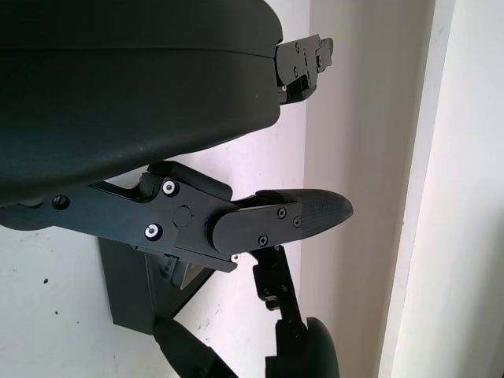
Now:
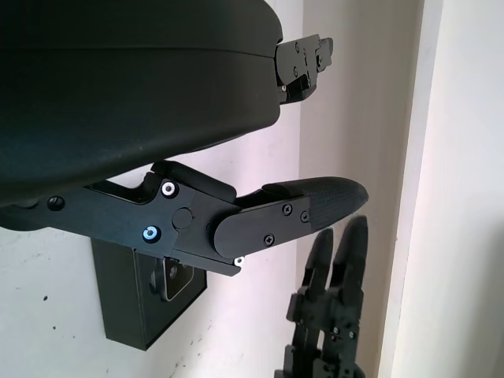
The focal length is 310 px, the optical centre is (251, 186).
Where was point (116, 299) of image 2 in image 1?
[123, 283]
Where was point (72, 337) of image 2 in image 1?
[77, 323]
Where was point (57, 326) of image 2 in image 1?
[60, 311]
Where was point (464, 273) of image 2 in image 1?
[471, 258]
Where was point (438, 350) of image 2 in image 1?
[441, 334]
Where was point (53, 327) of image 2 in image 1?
[56, 312]
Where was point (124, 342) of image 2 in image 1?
[132, 328]
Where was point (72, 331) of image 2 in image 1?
[77, 317]
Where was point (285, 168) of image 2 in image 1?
[292, 150]
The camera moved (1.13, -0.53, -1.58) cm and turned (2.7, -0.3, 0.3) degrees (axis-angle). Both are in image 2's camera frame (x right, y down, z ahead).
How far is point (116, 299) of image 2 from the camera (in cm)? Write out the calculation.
Match in image 1: (123, 283)
Lens distortion: small
Without the rotation = (123, 283) rotated by (-2.7, 0.3, -0.3) degrees = (123, 300)
Shift in x = 123 - 116 = 7 px, too small to triangulate
Estimated depth ~ 18.8 cm
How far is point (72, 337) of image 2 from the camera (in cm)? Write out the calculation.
Match in image 1: (77, 323)
Lens distortion: small
Without the rotation = (77, 323) rotated by (-2.7, 0.3, -0.3) degrees = (76, 341)
Shift in x = 76 - 72 = 4 px, too small to triangulate
Estimated depth ~ 18.0 cm
